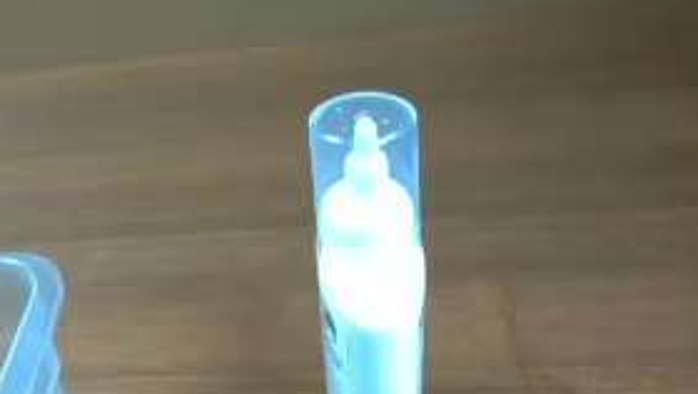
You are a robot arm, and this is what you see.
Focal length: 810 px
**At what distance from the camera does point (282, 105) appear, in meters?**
0.52

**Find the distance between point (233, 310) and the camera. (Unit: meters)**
0.37

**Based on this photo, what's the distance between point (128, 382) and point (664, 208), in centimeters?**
26

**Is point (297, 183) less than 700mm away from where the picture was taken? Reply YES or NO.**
YES.

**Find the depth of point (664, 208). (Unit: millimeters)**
415

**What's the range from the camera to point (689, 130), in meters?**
0.47

